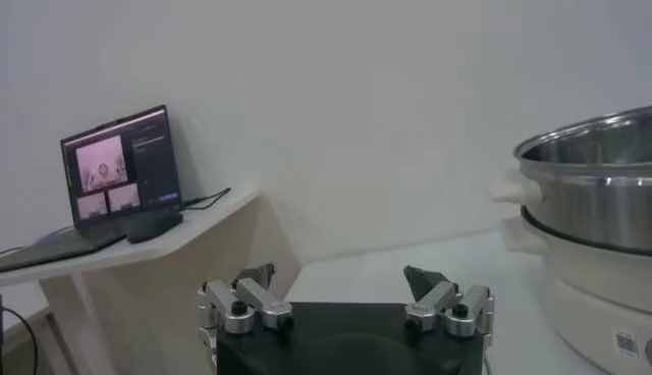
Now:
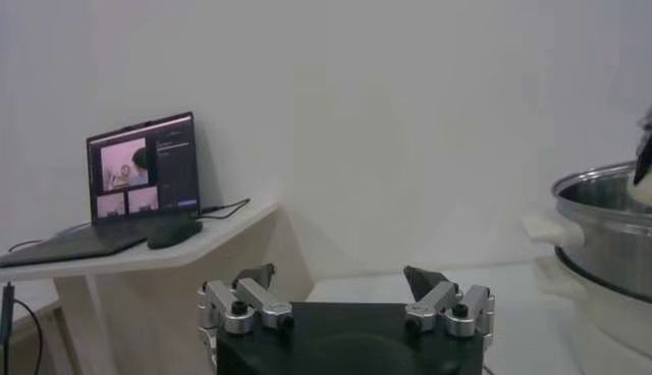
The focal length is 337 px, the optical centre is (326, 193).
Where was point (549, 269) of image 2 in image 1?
[515, 229]
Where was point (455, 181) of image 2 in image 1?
[432, 155]
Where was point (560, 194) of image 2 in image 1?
[523, 155]
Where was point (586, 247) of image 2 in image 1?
[545, 202]
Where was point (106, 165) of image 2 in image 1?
[83, 166]
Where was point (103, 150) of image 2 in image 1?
[78, 151]
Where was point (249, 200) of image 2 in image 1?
[230, 189]
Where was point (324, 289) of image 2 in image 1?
[312, 273]
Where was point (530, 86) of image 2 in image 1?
[497, 54]
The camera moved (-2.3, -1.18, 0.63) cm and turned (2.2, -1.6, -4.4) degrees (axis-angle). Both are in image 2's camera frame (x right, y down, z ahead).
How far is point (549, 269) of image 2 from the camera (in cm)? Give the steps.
Match in image 1: (515, 229)
Lens distortion: small
With the camera's turn undone = (515, 229) rotated by (-2.2, 1.6, 4.4) degrees = (525, 258)
Disparity in x = 525 - 549 = -24 px
Pixels from centre = 525 - 326 = 199 px
Depth = (focal length · move right - pixels from centre · move ahead) / disparity = (337 · (-2.3) - 199 · 0.63) / (-24) = (-775.1 - 125.37) / (-24) = -900.47 / (-24) = 37.5 cm
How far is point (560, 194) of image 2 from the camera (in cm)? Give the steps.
Match in image 1: (523, 155)
Lens distortion: small
With the camera's turn undone = (523, 155) rotated by (-2.2, 1.6, 4.4) degrees = (537, 183)
Disparity in x = 537 - 560 = -23 px
Pixels from centre = 537 - 326 = 211 px
Depth = (focal length · move right - pixels from centre · move ahead) / disparity = (337 · (-2.3) - 211 · 0.63) / (-23) = (-775.1 - 132.93) / (-23) = -908.03 / (-23) = 39.5 cm
